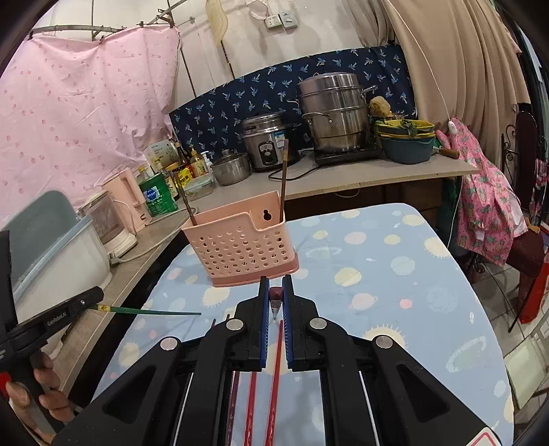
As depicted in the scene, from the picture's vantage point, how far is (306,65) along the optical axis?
864mm

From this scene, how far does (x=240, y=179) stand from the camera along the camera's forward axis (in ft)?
3.153

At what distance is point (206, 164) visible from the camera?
3.670ft

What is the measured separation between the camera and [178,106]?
1.156 meters

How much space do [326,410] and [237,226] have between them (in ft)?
1.070

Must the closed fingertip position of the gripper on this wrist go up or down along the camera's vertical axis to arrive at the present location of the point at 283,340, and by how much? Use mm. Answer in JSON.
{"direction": "down", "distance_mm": 124}

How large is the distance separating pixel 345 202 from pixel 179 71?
4.429ft

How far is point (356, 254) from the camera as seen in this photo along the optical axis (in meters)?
0.391

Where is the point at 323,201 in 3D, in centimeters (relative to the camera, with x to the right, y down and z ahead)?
(15.6, -9.6, 69.4)

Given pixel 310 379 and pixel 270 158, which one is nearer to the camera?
pixel 310 379

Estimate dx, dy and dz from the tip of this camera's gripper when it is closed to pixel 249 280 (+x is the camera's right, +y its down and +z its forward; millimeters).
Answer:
(-53, 62, 284)

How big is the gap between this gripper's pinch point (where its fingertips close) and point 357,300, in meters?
0.224

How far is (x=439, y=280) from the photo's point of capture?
0.870 ft

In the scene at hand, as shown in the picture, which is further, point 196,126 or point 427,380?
point 196,126

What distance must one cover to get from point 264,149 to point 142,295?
2.446 feet

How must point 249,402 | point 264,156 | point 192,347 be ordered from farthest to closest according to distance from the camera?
1. point 264,156
2. point 249,402
3. point 192,347

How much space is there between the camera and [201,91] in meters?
1.099

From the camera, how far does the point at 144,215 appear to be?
749 millimetres

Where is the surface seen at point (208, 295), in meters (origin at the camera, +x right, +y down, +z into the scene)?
(-0.141, 0.134, 0.413)

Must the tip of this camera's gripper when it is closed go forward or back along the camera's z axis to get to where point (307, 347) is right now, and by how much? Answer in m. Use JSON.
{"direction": "back", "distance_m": 0.061}

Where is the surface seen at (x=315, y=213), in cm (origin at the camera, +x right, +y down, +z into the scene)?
(13.5, -6.0, 72.3)

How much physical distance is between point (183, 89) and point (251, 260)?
1353 millimetres

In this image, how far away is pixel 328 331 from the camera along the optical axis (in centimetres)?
7.1

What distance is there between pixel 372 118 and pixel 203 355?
1022mm

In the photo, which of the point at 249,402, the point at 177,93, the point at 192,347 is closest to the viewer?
the point at 192,347

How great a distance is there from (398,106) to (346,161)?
0.494 meters
